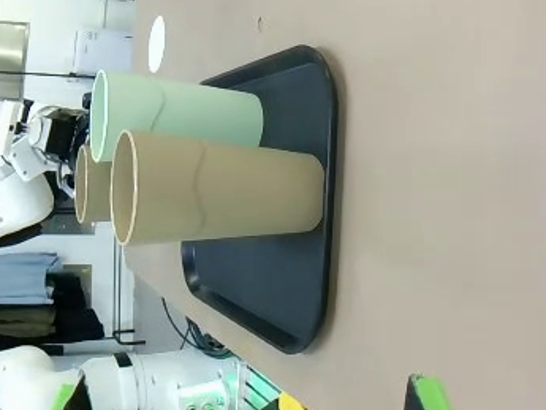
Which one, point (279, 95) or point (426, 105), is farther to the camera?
point (279, 95)

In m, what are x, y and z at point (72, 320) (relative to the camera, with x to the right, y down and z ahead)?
(-1.488, 0.850, 4.024)

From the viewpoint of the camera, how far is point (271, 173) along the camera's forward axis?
1.424ft

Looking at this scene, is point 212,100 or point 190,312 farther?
point 190,312

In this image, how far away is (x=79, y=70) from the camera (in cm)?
402.6

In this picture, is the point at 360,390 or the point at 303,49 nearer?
the point at 360,390

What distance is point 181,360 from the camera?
0.967 metres

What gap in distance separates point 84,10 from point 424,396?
175.45 inches

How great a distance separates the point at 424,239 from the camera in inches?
14.08

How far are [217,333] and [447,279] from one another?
37.7cm

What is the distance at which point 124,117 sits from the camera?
1.581 feet

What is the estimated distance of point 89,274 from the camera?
4209mm

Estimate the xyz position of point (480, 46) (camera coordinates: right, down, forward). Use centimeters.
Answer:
(12.3, -9.4, 31.7)

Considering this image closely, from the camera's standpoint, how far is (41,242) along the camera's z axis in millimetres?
4065

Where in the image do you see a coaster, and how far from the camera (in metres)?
(157, 37), 0.923 metres

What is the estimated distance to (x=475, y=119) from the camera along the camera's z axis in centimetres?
32.1

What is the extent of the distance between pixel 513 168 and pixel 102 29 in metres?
4.248

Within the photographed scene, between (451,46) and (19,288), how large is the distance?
3974 mm
